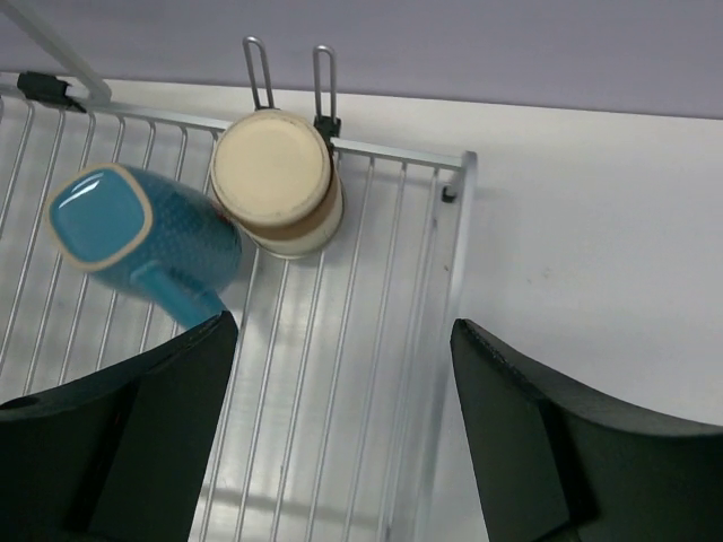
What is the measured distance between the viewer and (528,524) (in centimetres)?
8.3

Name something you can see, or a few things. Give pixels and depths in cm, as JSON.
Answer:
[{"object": "inverted mug", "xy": [142, 233], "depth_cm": 21.2}, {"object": "handleless cup", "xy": [277, 181], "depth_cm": 23.5}]

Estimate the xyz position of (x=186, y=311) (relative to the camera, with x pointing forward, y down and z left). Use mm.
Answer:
(240, 20, 94)

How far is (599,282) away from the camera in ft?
1.185

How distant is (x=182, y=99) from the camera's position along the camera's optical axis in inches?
14.94

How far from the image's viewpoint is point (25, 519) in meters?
0.063

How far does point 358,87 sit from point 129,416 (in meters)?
0.345

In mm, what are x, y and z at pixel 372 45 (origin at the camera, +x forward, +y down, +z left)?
(309, -160, -9)

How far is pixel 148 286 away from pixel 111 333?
0.163m

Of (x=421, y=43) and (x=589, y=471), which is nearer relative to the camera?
(x=589, y=471)

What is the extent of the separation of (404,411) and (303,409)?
0.263ft

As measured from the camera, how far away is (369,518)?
13.38 inches

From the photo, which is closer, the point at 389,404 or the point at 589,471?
the point at 589,471

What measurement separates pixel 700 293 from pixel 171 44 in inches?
18.10

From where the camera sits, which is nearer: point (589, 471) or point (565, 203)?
point (589, 471)

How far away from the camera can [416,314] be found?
1.174ft

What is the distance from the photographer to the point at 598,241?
0.365 metres

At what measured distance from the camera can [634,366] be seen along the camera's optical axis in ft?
1.160
